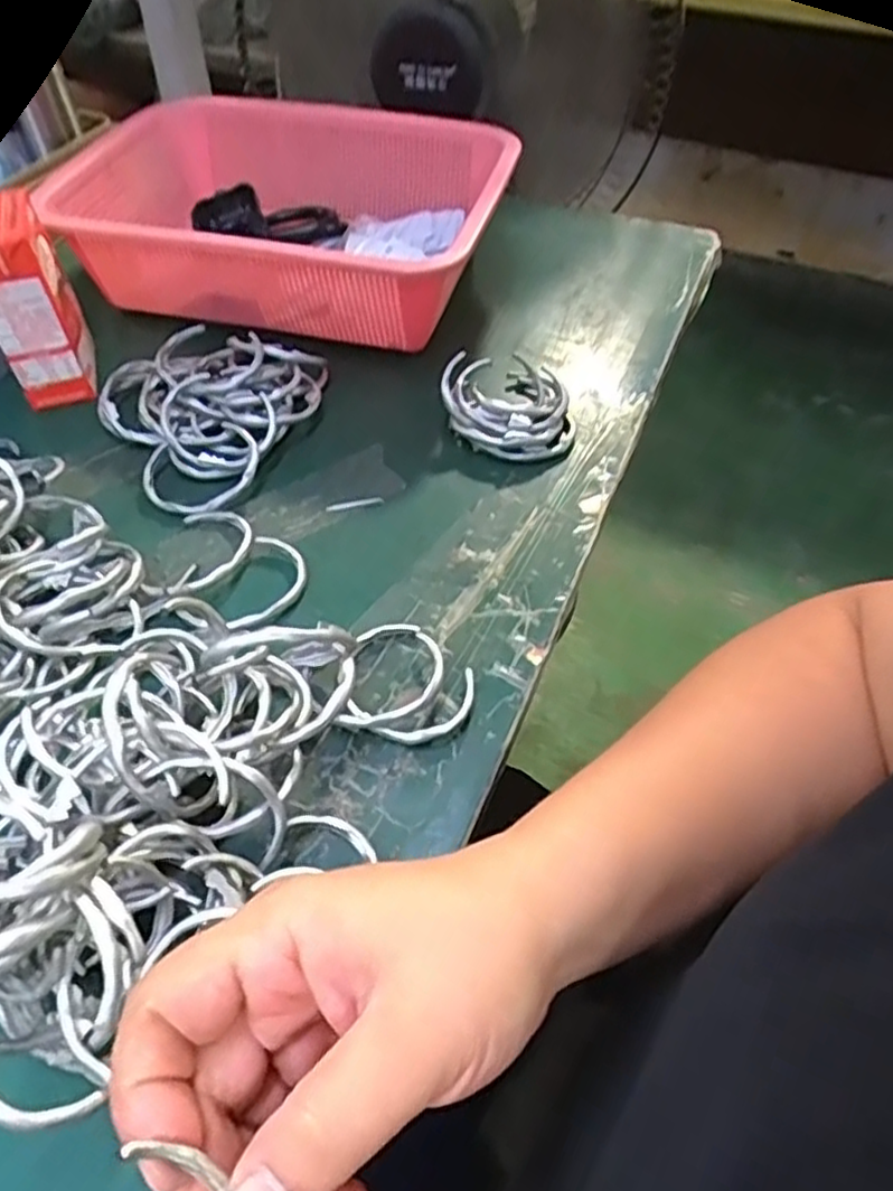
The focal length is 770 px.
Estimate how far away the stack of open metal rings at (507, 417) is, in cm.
47.8
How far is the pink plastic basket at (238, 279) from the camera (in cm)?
55.8
